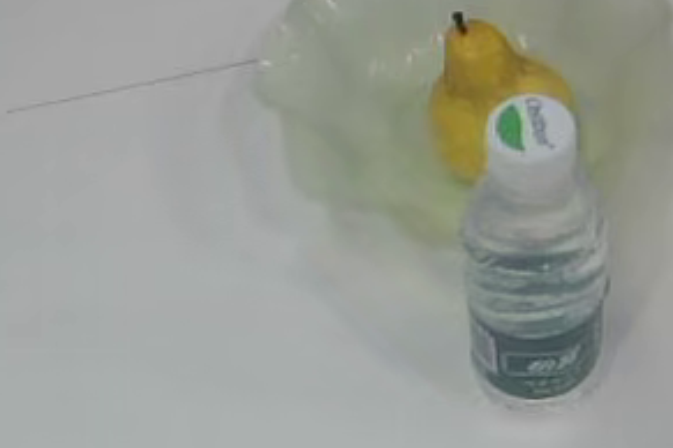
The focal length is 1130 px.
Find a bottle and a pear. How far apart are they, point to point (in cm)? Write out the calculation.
Bottle: pixel (535, 227), depth ≈ 41.0 cm
Pear: pixel (484, 72), depth ≈ 54.0 cm
Difference across the image ≈ 8.8 cm
Depth difference = 54.0 − 41.0 = 13.0 cm
Distance = √(difference across the image² + depth difference²) = √(8.8² + 13.0²) = 15.7 cm
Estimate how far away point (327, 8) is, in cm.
61.5
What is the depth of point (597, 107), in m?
0.605
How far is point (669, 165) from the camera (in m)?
0.600
